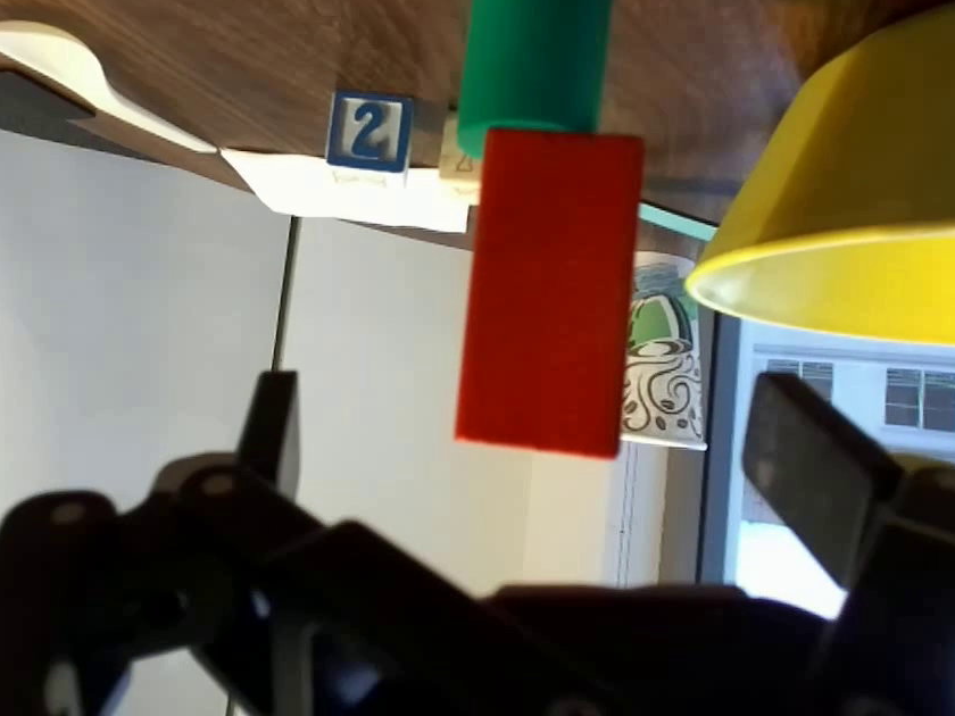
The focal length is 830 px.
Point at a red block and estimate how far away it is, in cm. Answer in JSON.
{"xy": [544, 359], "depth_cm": 15.0}
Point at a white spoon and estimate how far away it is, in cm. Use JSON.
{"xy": [27, 41], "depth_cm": 28.3}
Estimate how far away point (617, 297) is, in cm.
15.0
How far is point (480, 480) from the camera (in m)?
1.789
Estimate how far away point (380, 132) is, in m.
0.309
